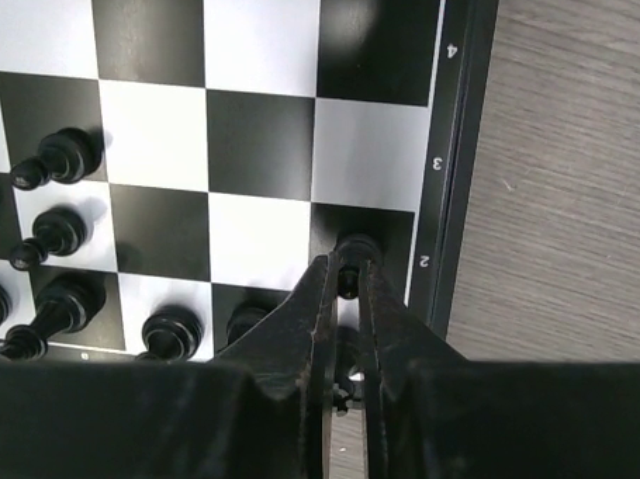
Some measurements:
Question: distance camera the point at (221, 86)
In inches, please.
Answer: 6.1 in.

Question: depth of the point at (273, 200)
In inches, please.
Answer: 6.6 in.

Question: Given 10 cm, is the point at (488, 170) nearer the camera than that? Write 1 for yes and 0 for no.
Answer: 0

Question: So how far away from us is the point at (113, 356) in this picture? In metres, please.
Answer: 0.201 m.

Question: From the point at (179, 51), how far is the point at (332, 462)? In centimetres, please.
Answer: 16.6 cm.

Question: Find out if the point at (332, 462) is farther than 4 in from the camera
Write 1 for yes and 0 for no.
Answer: 1

